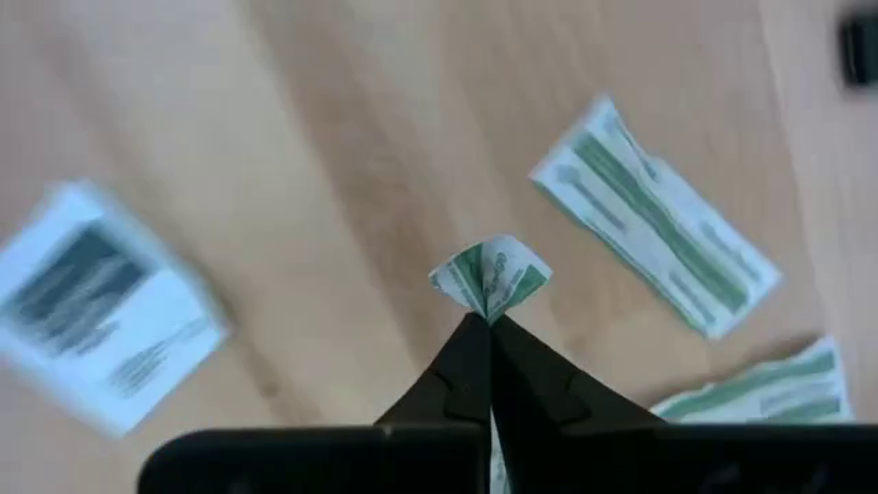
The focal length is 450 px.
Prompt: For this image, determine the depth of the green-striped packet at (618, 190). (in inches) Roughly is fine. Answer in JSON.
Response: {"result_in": 5}

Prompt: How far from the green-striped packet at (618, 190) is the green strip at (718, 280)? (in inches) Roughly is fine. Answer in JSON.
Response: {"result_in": 2}

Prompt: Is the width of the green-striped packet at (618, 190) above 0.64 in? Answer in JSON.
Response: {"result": true}

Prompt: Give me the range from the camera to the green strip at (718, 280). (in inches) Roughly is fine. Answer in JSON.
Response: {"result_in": 6}

